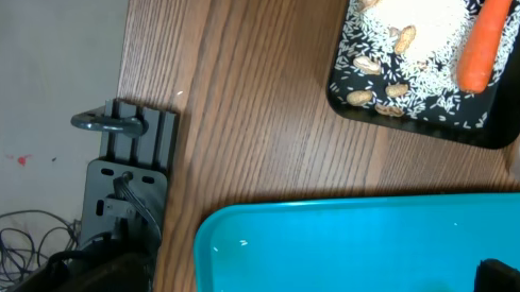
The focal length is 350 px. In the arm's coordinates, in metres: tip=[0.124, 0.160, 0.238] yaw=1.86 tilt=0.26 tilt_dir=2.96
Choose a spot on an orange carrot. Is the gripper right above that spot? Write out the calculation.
Orange carrot: at (476, 61)
Going straight down, the gripper lands at: (280, 128)
Error right in the image ≈ 0.176 m
Error up in the image ≈ 0.065 m
Image right, in the arm's axes = (cos(yaw), sin(yaw)) = (cos(1.86), sin(1.86)) = (-0.285, 0.958)
Image up, in the arm's axes = (-sin(yaw), cos(yaw)) = (-0.958, -0.285)
Move = error right × image right + error up × image up = 0.176 × (-0.285, 0.958) + 0.065 × (-0.958, -0.285) = (-0.112, 0.150) m
New position = tip + move = (0.124, 0.160) + (-0.112, 0.150) = (0.012, 0.310) m
Length of the move = √((-0.112)² + 0.150²) = 0.187 m
Lined up (within 0.02 m)? 0.187 ≥ 0.02, so no
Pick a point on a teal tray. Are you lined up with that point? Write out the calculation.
Teal tray: at (318, 270)
Going straight down, the gripper lands at: (280, 128)
Error right in the image ≈ 0.038 m
Error up in the image ≈ -0.156 m
Image right, in the arm's axes = (cos(yaw), sin(yaw)) = (cos(1.86), sin(1.86)) = (-0.285, 0.958)
Image up, in the arm's axes = (-sin(yaw), cos(yaw)) = (-0.958, -0.285)
Move = error right × image right + error up × image up = 0.038 × (-0.285, 0.958) + (-0.156) × (-0.958, -0.285) = (0.139, 0.081) m
New position = tip + move = (0.124, 0.160) + (0.139, 0.081) = (0.263, 0.241) m
Length of the move = √(0.139² + 0.081²) = 0.161 m
Lined up (within 0.02 m)? 0.161 ≥ 0.02, so no
